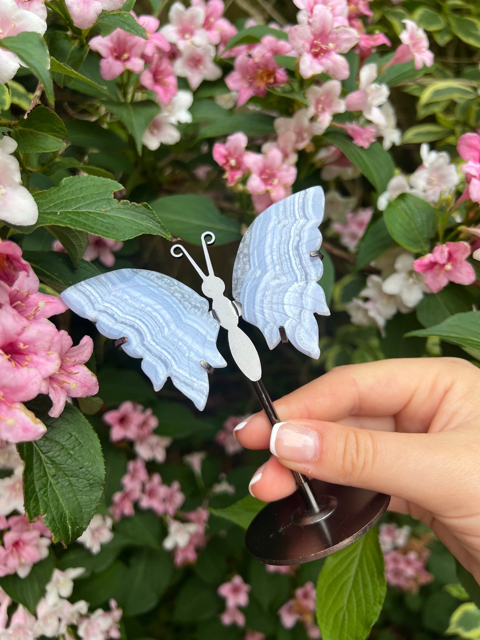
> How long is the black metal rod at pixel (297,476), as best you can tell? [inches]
2.1 inches.
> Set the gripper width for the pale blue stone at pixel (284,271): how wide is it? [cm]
2.9 centimetres.
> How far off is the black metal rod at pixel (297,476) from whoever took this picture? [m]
0.232 metres.
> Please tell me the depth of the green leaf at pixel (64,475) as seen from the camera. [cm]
20.2 centimetres.
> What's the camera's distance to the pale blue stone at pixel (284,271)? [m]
0.206 metres.
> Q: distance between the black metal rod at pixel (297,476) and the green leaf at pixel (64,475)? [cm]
8.3 centimetres.
